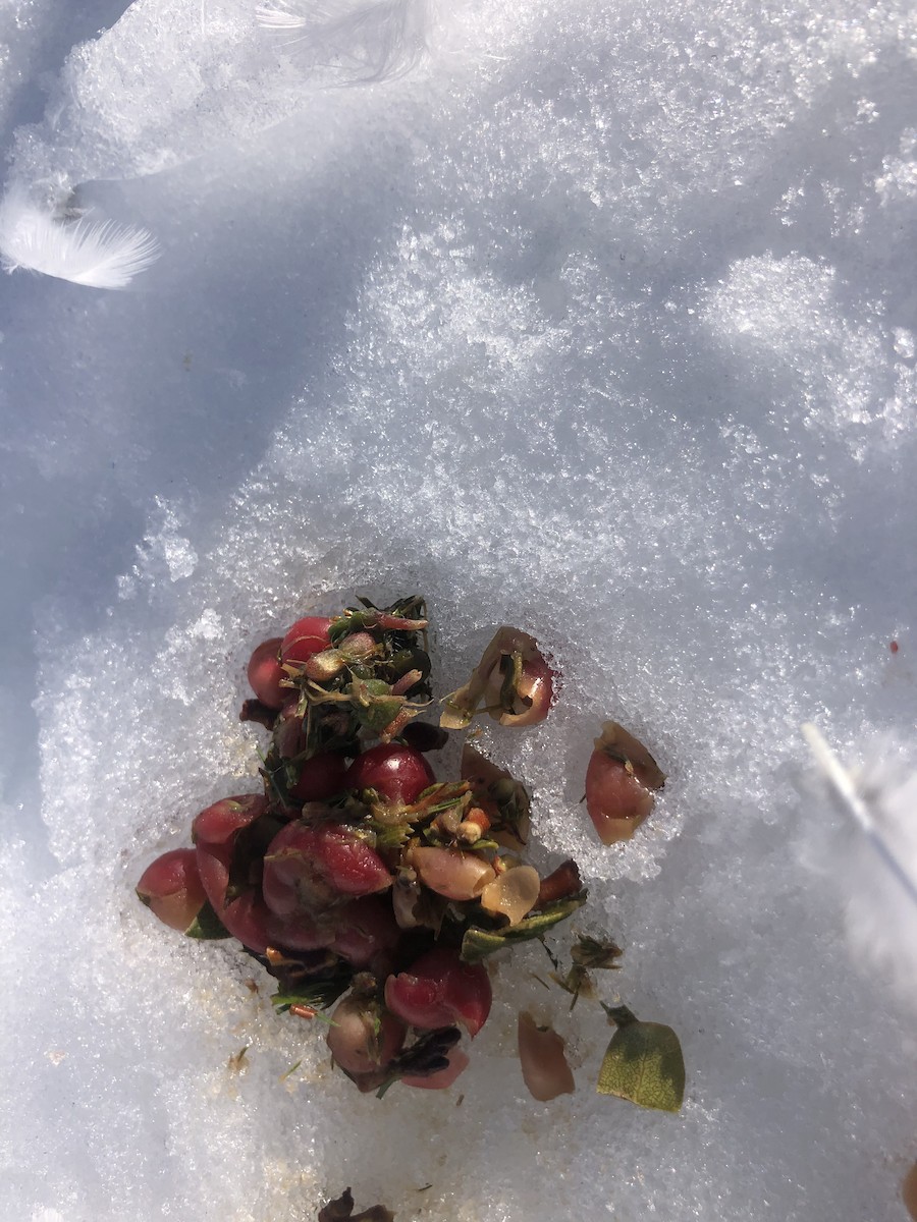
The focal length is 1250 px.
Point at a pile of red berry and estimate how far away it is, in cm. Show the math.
Position in the image: (372, 843)
Edge pixels: (372, 605), (372, 1089)
Apparent size = 1089 - 605 = 484 px
Real size ≈ 4.5 cm
Depth = focal length × real size / apparent size = 1250 × 4.5 / 484 = 11.6 cm
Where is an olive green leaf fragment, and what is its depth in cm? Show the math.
Position in the image: (515, 933)
Edge pixels: (461, 953), (585, 900)
Apparent size = √((585 - 461)² + (953 - 900)²) = 135 px
Real size ≈ 1.2 cm
Depth = focal length × real size / apparent size = 1250 × 1.2 / 135 = 11.1 cm
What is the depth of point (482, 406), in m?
0.129
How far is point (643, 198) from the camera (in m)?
0.128
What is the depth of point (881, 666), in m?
0.124
